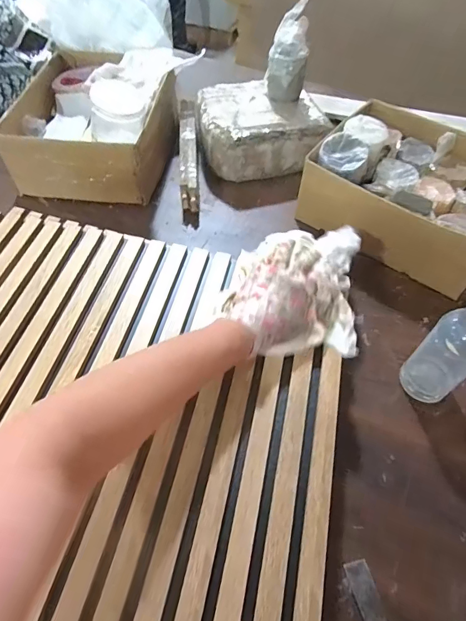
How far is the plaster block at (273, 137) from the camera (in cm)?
78.0
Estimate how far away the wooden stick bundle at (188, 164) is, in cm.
78.0
